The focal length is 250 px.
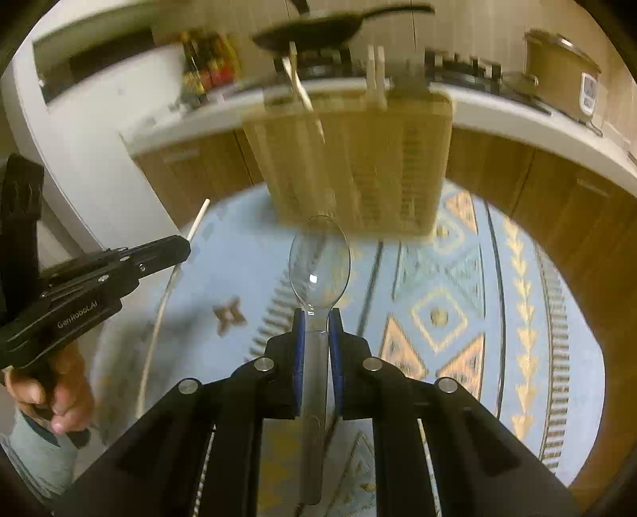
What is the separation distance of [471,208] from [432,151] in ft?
0.474

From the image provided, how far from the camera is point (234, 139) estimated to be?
0.451 m

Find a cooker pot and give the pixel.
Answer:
(557,67)

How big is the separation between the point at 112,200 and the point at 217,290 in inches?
22.27

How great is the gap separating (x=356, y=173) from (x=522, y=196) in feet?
1.382

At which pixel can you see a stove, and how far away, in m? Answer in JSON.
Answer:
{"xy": [322, 69], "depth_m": 0.478}

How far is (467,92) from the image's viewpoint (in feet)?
0.969

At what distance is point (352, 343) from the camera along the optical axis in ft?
0.306

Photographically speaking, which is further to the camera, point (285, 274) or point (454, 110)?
point (454, 110)

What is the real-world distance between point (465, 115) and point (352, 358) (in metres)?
0.392

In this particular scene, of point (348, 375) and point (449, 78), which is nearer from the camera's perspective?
point (348, 375)

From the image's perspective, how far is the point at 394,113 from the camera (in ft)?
0.471

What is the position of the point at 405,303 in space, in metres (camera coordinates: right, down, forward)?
(0.078, 0.040, 0.204)

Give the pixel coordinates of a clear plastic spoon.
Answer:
[319,264]

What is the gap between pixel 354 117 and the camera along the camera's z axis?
0.509 ft

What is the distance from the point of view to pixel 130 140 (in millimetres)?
482

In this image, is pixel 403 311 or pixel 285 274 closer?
pixel 403 311

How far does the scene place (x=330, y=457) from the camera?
0.446ft

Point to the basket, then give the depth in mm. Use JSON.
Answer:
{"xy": [354, 167], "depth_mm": 195}

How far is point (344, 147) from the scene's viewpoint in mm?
181

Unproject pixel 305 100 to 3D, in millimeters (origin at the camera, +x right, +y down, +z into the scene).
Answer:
(-11, -153, 201)
